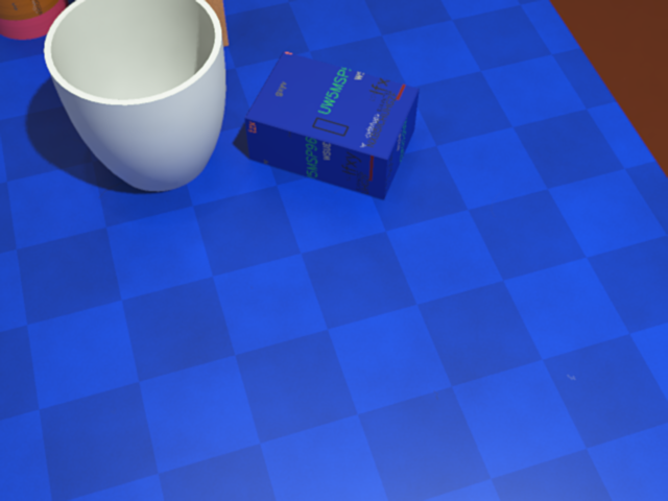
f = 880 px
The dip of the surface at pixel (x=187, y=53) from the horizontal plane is 82 degrees.
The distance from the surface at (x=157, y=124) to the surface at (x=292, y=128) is 7.3 cm.
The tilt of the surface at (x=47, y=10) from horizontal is 89 degrees.
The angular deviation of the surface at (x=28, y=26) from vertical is 0 degrees.
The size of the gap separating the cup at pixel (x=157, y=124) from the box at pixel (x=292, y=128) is 1.1 cm.
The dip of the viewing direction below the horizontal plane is 56 degrees.
